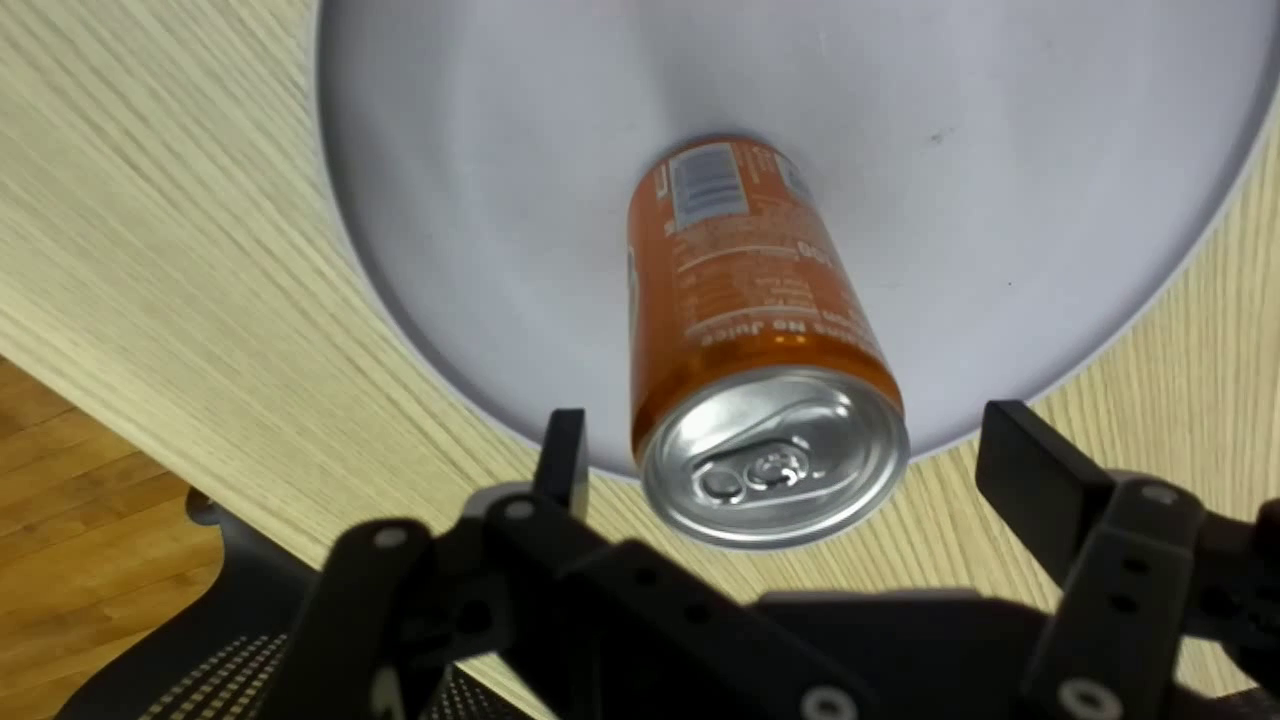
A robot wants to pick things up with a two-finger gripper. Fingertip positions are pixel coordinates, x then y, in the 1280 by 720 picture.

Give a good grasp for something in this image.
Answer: [[589, 409], [918, 329]]

